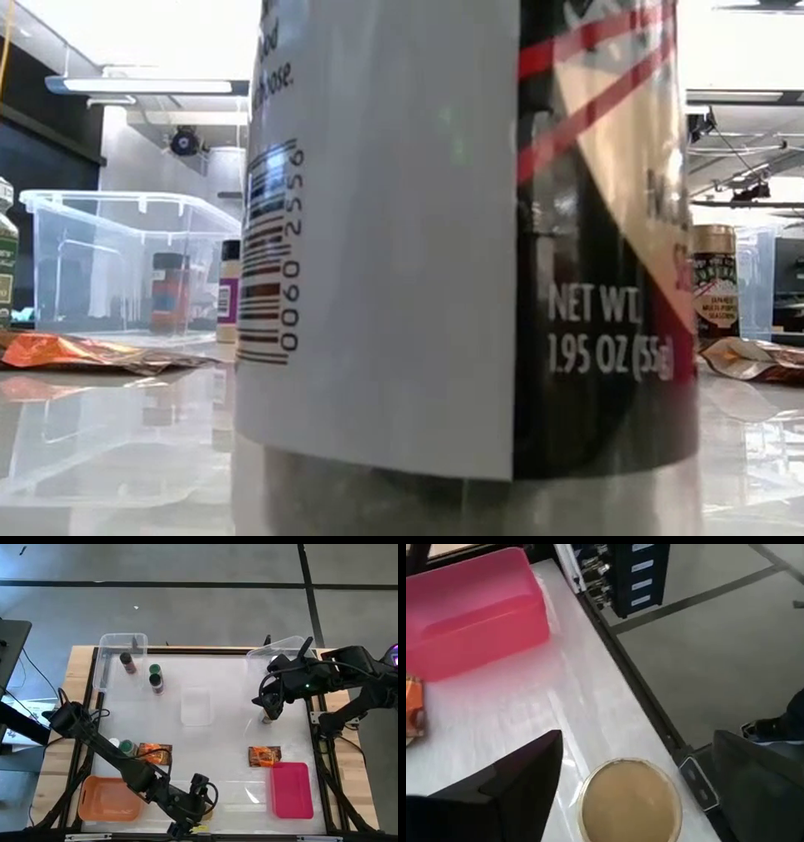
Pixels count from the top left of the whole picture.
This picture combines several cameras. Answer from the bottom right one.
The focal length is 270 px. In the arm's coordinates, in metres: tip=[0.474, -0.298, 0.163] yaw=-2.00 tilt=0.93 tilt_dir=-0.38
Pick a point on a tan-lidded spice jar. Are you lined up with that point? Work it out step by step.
Tan-lidded spice jar: pixel (629, 803)
Going straight down, the gripper lands at: (639, 783)
Error right in the picture ≈ -0.006 m
Error up in the picture ≈ -0.011 m
Picture right, in the arm's axes = (cos(yaw), sin(yaw)) = (cos(-2.00), sin(-2.00)) = (-0.416, -0.909)
Picture up, in the arm's axes = (-sin(yaw), cos(yaw)) = (0.909, -0.416)
Move = error right × picture right + error up × picture up = -0.006 × (-0.416, -0.909) + (-0.011) × (0.909, -0.416) = (-0.008, 0.010) m
Goal = tip + move = (0.474, -0.298) + (-0.008, 0.010) = (0.466, -0.288) m
Distance to move = √((-0.008)² + 0.010²) = 0.013 m
Lined up (within 0.02 m)? 0.013 < 0.02, so yes
